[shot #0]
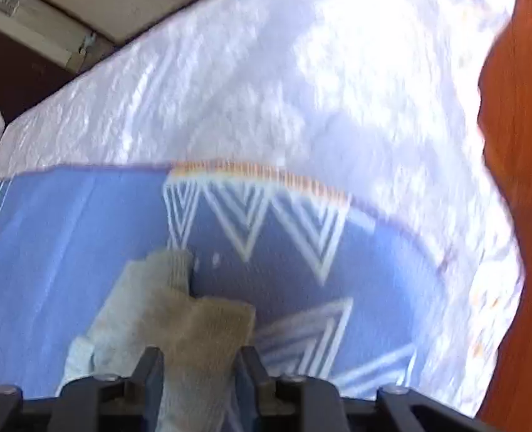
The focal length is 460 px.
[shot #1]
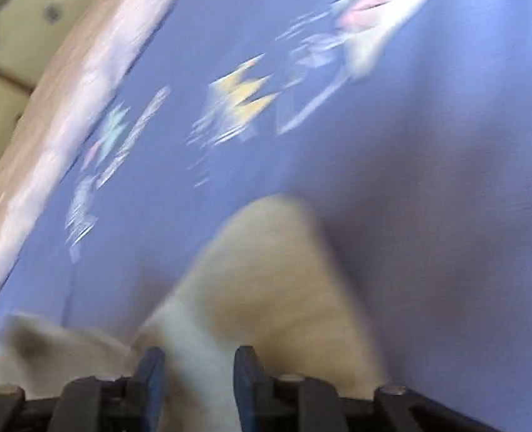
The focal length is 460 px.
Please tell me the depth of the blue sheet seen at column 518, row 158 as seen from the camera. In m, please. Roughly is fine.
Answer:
The depth is 0.17 metres.
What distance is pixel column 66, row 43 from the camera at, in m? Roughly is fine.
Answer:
1.39 metres or so.
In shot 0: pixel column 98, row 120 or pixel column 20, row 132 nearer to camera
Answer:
I'd say pixel column 98, row 120.
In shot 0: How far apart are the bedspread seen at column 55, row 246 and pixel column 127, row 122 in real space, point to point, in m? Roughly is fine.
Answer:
Best guess: 0.13 metres.
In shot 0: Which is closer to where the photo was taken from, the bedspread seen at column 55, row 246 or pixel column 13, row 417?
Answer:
Pixel column 13, row 417 is closer.
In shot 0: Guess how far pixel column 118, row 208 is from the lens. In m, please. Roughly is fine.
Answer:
0.34 metres.
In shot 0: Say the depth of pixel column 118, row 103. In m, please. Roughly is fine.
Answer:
Around 0.44 metres.
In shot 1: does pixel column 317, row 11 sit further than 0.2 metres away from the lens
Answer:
yes
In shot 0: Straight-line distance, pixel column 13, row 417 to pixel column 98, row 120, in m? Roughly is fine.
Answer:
Just about 0.43 metres.
